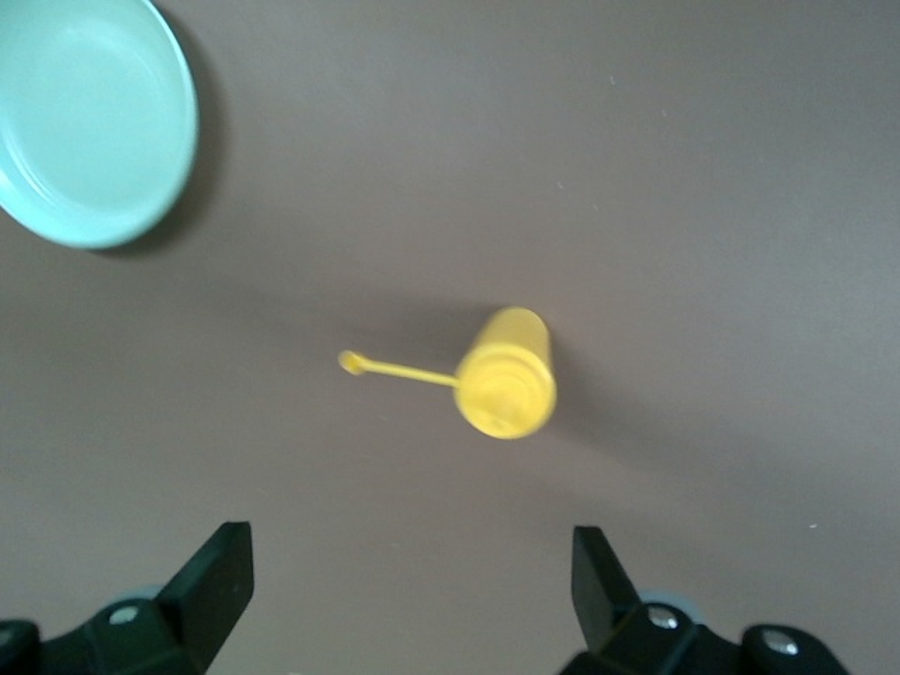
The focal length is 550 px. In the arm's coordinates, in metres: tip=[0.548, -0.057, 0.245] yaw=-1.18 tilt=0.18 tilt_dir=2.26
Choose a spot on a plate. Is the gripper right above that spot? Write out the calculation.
Plate: at (99, 97)
Spot straight below the gripper: (466, 425)
Offset right in the image: about -0.303 m
Offset up in the image: about 0.204 m
Image right, in the arm's axes = (cos(yaw), sin(yaw)) = (cos(-1.18), sin(-1.18)) = (0.381, -0.925)
Image up, in the arm's axes = (-sin(yaw), cos(yaw)) = (0.925, 0.381)
Move = offset right * image right + offset up * image up = -0.303 * (0.381, -0.925) + 0.204 * (0.925, 0.381) = (0.073, 0.358) m
Goal = tip + move = (0.548, -0.057) + (0.073, 0.358) = (0.621, 0.301) m
Distance to move = sqrt(0.073^2 + 0.358^2) = 0.365 m
Lined up (within 0.02 m)? 0.365 >= 0.02, so no
